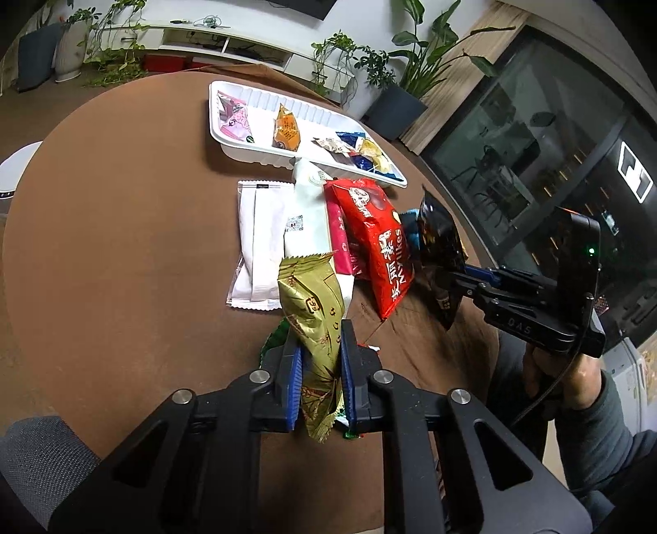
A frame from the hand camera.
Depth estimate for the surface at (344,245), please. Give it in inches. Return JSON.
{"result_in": 7.8}
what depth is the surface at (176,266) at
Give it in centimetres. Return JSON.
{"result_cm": 15.7}
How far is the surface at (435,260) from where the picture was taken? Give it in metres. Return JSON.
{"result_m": 0.221}
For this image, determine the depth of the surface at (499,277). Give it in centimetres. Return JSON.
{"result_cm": 22.3}
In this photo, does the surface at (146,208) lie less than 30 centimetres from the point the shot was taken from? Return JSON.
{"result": true}
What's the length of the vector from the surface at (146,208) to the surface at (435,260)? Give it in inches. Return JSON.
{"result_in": 10.2}
